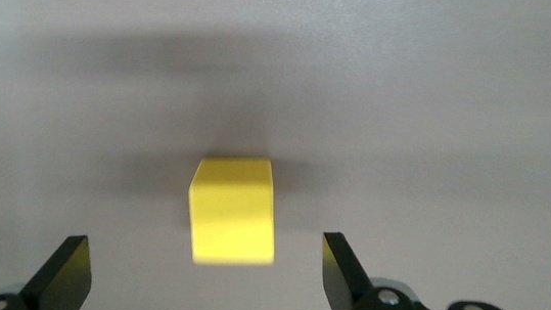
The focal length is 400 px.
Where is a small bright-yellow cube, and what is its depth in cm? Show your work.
Location: (232, 210)
Edges: (189, 211), (274, 211)
Span in pixels = 274 - 189 = 85 px
True span ≈ 5.0 cm
Depth = focal length × true span / span in pixels = 400 × 5.0 / 85 = 23.5 cm
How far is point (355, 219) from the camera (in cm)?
27.8
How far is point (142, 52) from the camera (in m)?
0.268
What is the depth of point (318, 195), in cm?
27.7
